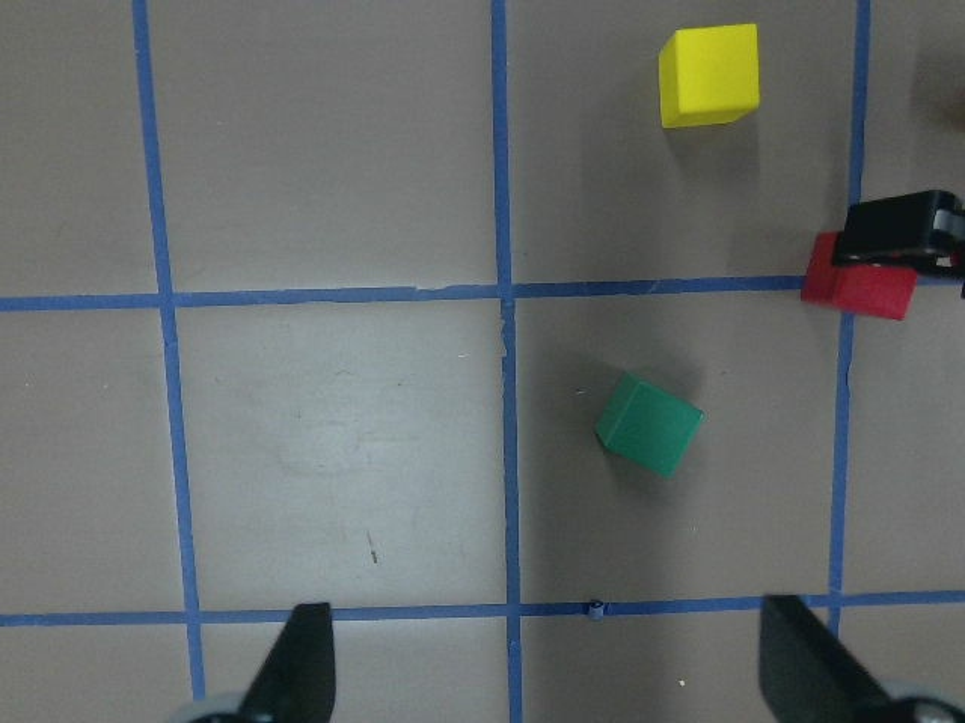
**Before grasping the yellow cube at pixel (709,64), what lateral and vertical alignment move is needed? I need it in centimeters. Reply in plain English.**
12.0 cm to the right and 20.9 cm up to line up with the yellow cube at pixel (709,64).

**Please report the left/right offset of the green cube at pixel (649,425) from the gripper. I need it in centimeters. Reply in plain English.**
About 9.0 cm to the right, I think.

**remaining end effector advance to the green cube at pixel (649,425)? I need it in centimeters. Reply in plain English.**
About 29.2 cm.

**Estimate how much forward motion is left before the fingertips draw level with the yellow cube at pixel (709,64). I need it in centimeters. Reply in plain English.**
Around 29.0 cm forward.

